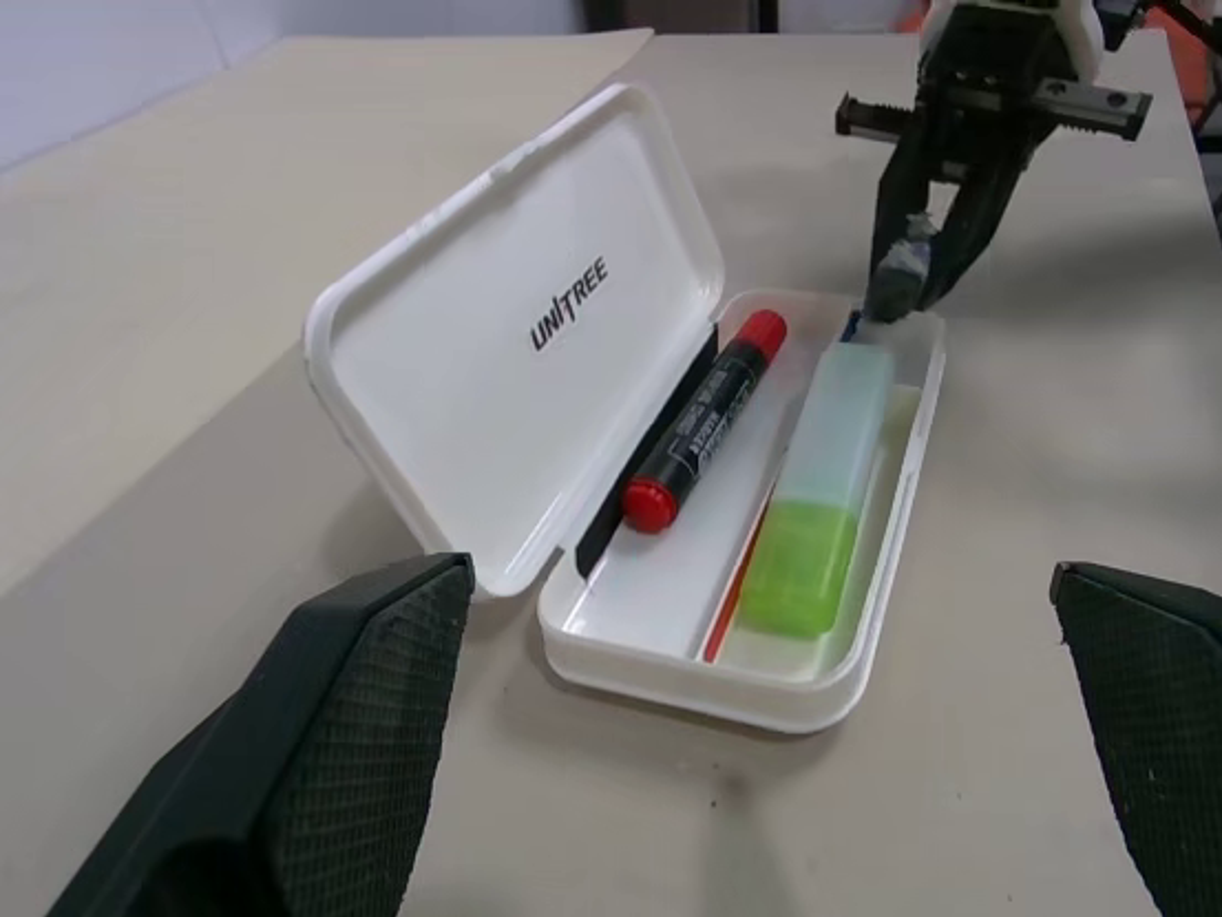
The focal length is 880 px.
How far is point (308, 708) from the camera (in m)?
0.065
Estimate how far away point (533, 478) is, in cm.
24.4
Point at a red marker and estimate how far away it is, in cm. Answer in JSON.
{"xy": [655, 496], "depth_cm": 25.8}
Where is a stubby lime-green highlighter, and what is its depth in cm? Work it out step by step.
Position in the image: (792, 586)
Edge pixels: (778, 478), (862, 499)
Apparent span = √((862 - 778)² + (499 - 478)²) = 87 px
Physical span ≈ 2.5 cm
Depth = focal length · physical span / apparent span = 880 · 2.5 / 87 = 25.3 cm
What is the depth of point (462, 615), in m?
0.100
